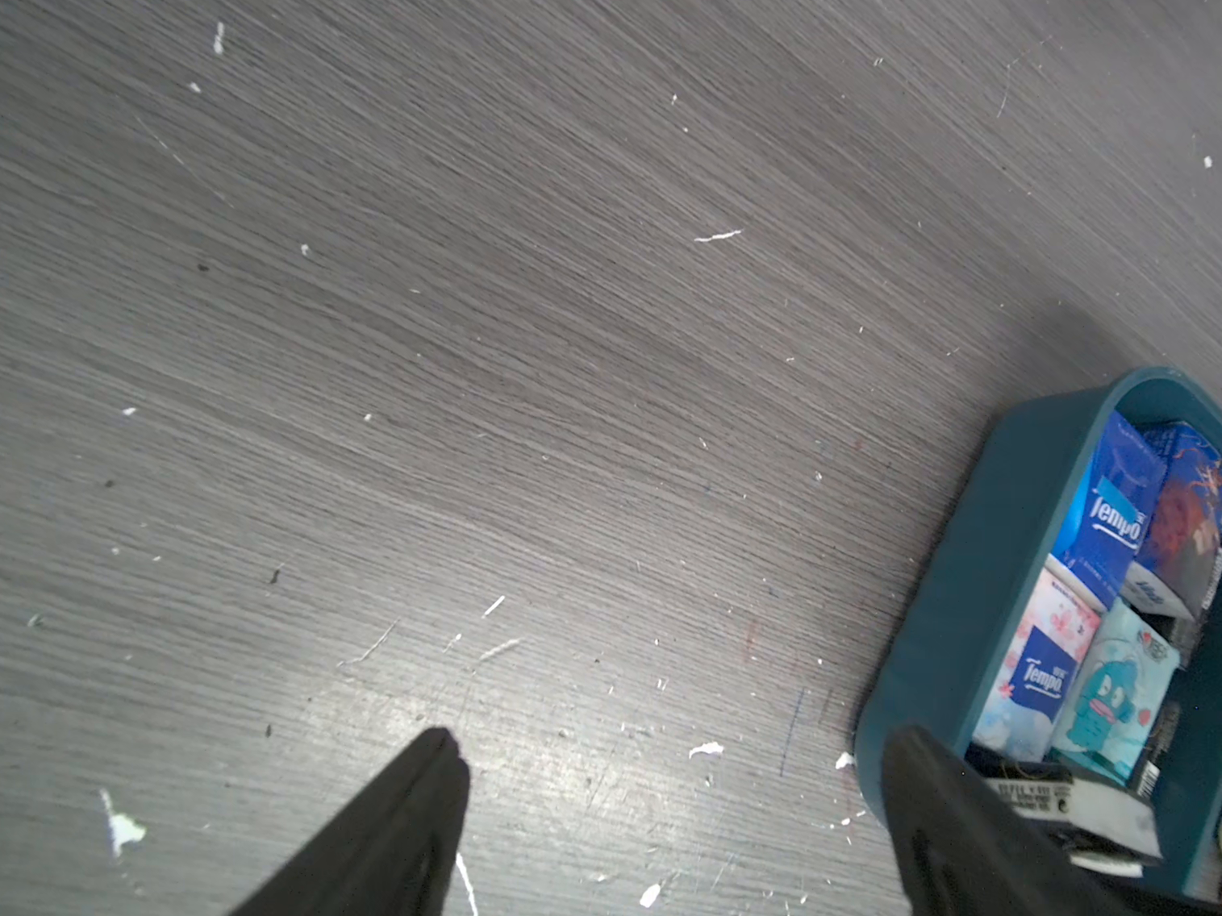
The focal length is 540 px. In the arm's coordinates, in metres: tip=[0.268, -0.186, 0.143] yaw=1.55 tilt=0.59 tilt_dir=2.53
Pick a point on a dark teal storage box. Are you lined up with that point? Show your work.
Dark teal storage box: pixel (958, 627)
Where the gripper would land: (547, 593)
Error right in the image ~ 0.168 m
Error up in the image ~ -0.019 m
Image right, in the arm's axes = (cos(yaw), sin(yaw)) = (cos(1.55), sin(1.55)) = (0.021, 1.000)
Image up, in the arm's axes = (-sin(yaw), cos(yaw)) = (-1.000, 0.021)
Move = error right * image right + error up * image up = 0.168 * (0.021, 1.000) + (-0.019) * (-1.000, 0.021) = (0.023, 0.168) m
New position = tip + move = (0.268, -0.186) + (0.023, 0.168) = (0.291, -0.018) m
Distance to move = sqrt(0.023**2 + 0.168**2) = 0.170 m
Lined up (within 0.02 m)? 0.170 >= 0.02, so no
